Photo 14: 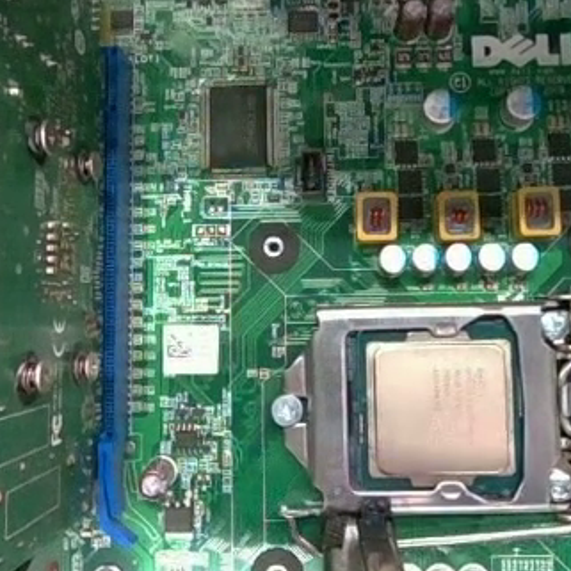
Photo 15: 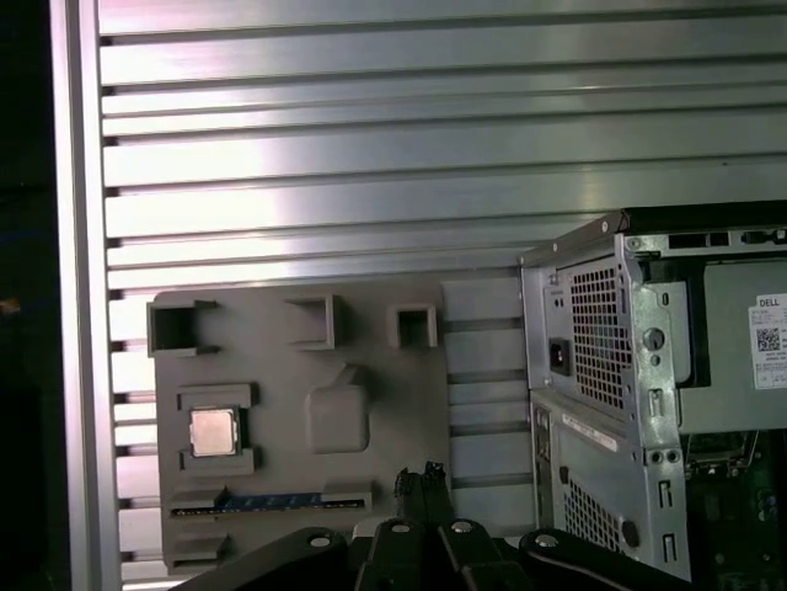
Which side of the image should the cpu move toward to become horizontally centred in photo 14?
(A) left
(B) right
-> A
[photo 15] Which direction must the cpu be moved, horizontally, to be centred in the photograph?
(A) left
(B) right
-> B
